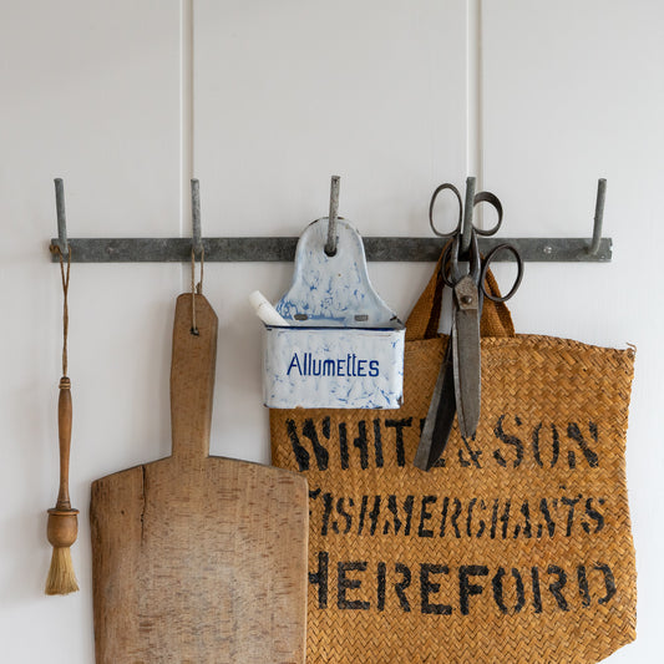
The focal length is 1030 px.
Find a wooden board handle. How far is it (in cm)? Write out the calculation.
Location: (192, 378)
Opposite edges: (189, 459), (197, 294)
Apparent size = √((197 - 189)² + (459 - 294)²) = 165 px
Actual size ≈ 13.6 cm
Distance = focal length · actual size / apparent size = 1030 · 13.6 / 165 = 84.9 cm
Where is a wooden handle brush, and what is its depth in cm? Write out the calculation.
Location: (62, 506)
Opposite edges: (62, 593), (70, 249)
Apparent size = √((70 - 62)² + (593 - 249)²) = 344 px
Actual size ≈ 28.3 cm
Distance = focal length · actual size / apparent size = 1030 · 28.3 / 344 = 84.7 cm
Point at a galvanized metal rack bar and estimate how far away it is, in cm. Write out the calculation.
Location: (285, 246)
Opposite edges: (51, 246), (609, 246)
Apparent size = 609 - 51 = 558 px
Actual size ≈ 47.0 cm
Distance = focal length · actual size / apparent size = 1030 · 47.0 / 558 = 86.8 cm
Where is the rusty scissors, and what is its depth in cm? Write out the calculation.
Location: (464, 325)
Opposite edges: (429, 467), (471, 178)
Apparent size = √((471 - 429)² + (467 - 178)²) = 292 px
Actual size ≈ 23.7 cm
Distance = focal length · actual size / apparent size = 1030 · 23.7 / 292 = 83.6 cm
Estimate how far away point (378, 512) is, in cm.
85.2
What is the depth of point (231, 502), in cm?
84.9
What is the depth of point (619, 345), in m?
0.88
